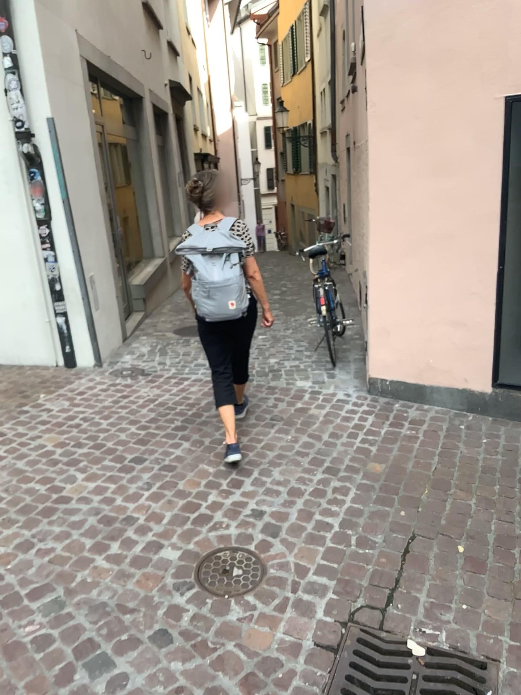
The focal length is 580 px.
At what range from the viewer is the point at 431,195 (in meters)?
3.48

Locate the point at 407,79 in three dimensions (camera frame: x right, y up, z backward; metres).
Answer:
(0.86, 1.52, -3.38)

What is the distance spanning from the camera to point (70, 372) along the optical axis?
474 centimetres

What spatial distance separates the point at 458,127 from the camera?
329cm

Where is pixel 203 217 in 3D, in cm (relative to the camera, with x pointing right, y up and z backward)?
(-30, 66, -312)

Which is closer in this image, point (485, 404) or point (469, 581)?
point (469, 581)

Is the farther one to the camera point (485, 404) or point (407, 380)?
point (407, 380)

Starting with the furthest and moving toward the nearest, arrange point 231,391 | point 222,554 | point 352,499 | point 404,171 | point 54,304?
1. point 54,304
2. point 404,171
3. point 231,391
4. point 352,499
5. point 222,554

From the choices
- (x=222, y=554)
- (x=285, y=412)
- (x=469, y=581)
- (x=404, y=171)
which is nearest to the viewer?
(x=469, y=581)

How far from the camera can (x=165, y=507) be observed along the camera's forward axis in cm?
284

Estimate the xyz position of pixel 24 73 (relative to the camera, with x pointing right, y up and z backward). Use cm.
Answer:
(-174, 198, -432)

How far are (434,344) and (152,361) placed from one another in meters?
2.33

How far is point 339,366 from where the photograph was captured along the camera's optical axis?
15.1 feet

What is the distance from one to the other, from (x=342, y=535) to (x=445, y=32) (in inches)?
107

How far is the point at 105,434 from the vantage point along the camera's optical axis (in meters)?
3.60

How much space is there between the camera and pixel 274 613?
2197 millimetres

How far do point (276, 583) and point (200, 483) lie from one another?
825 millimetres

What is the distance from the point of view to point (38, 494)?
2.97 metres

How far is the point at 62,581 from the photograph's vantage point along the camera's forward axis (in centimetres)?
235

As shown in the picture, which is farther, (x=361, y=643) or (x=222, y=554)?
(x=222, y=554)

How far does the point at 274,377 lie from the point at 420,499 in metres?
1.80

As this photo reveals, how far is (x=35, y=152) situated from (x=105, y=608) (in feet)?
11.7

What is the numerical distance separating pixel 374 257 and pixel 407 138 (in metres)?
0.75
